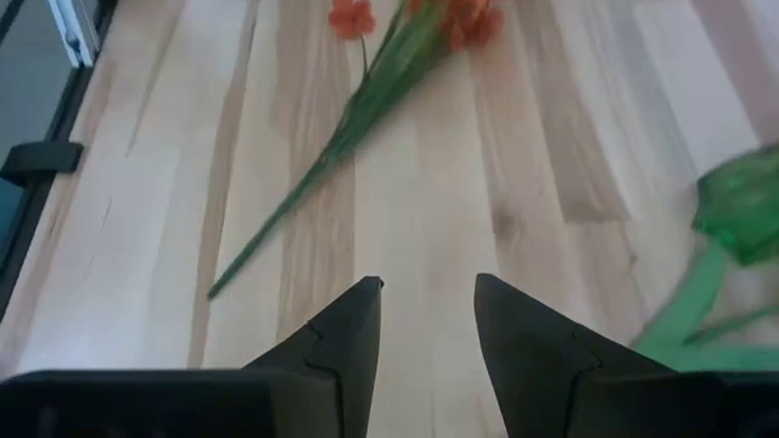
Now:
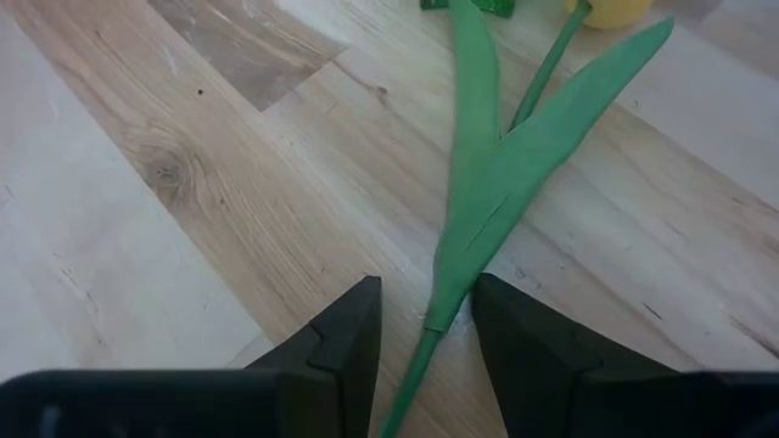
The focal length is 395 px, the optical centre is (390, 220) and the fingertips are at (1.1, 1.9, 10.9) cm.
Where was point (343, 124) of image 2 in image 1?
[602, 258]
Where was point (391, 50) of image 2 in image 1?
[653, 238]
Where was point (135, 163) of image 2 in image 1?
[492, 209]
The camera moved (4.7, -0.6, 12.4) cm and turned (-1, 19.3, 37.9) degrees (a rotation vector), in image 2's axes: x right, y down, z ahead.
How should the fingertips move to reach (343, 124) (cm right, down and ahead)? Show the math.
Same point in image 1: (602, 258)
Lens distortion: small
Corrected for the turn = (602, 258) rotated by (1, -19.3, -37.9) degrees = (440, 164)
Shift in x = 440 - 343 = 97 px
Pixels from centre = 440 - 390 = 50 px
Depth = (focal length * move right - pixels from centre * move ahead) / shift = (395 * 4.7 - 50 * 12.4) / 97 = (1856.5 - 620) / 97 = 1236.5 / 97 = 12.7 cm
Right of the camera = (x - centre x) * depth / focal length = (343 - 390) * 12.7 / 395 = -1.5 cm
Down from the camera = (y - centre y) * depth / focal length = (124 - 220) * 12.7 / 395 = -3.1 cm
Offset = (right, down, depth) - fingertips = (-1.5, -3.1, 12.7) - (1.1, 1.9, 10.9) = (-2.6, -5.0, 1.8) cm
Between the fingers? no
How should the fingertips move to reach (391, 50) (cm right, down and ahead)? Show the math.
Same point in image 1: (653, 238)
Lens distortion: small
Corrected for the turn = (653, 238) rotated by (1, -19.3, -37.9) degrees = (461, 125)
Shift in y = 125 - 50 = 75 px
Pixels from centre = 125 - 220 = -95 px
Depth = (focal length * move down - pixels from centre * move ahead) / shift = (395 * (-0.6) - (-95) * 12.4) / 75 = (-237 - (-1178)) / 75 = 941 / 75 = 12.5 cm
Right of the camera = (x - centre x) * depth / focal length = (391 - 390) * 12.5 / 395 = 0.0 cm
Down from the camera = (y - centre y) * depth / focal length = (50 - 220) * 12.5 / 395 = -5.4 cm
Offset = (right, down, depth) - fingertips = (0.0, -5.4, 12.5) - (1.1, 1.9, 10.9) = (-1.1, -7.3, 1.6) cm
Between the fingers? no
